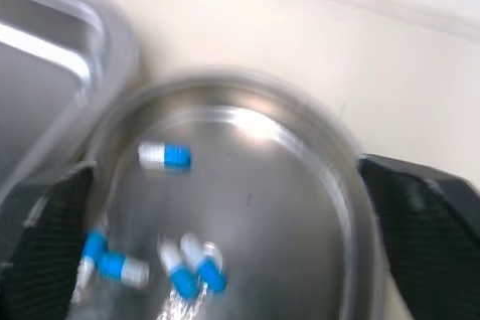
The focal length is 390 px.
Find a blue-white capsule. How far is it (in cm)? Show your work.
Pixel: (157, 155)
Edges: (139, 155), (190, 157)
Apparent span = √((190 − 139)² + (157 − 155)²) = 51 px
True span ≈ 2.2 cm
Depth = focal length × true span ÷ apparent span = 390 × 2.2 ÷ 51 = 16.8 cm
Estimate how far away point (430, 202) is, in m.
0.072
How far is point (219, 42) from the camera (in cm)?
20.8
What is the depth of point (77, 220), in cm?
8.9
